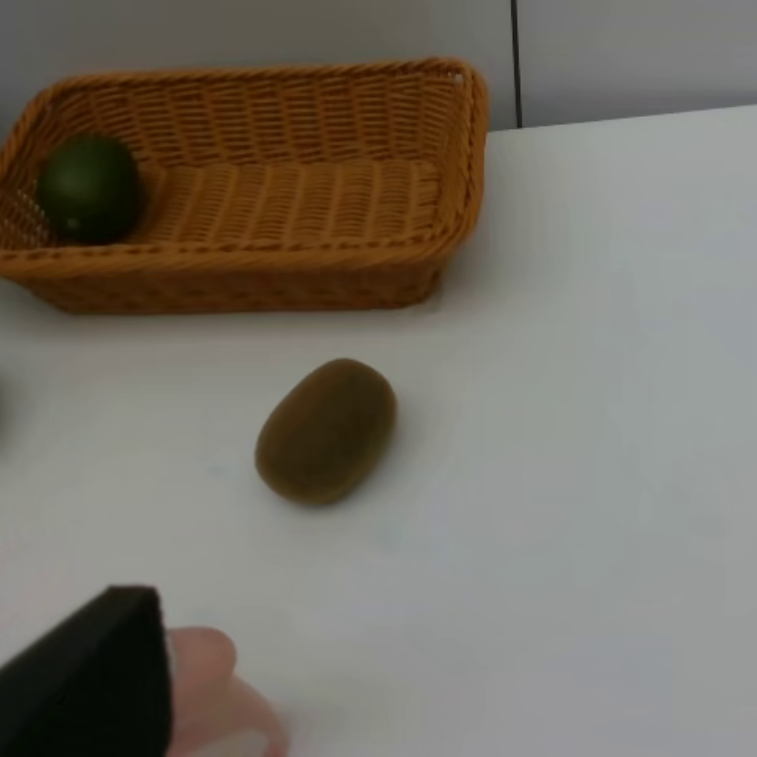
From the image, the width of the brown kiwi is estimated at 7.9 centimeters.
From the orange-tan basket @ (319, 188) to the brown kiwi @ (325, 434) it is 25.0 centimeters.
The photo places the pink bottle at a depth of 35.1 centimeters.
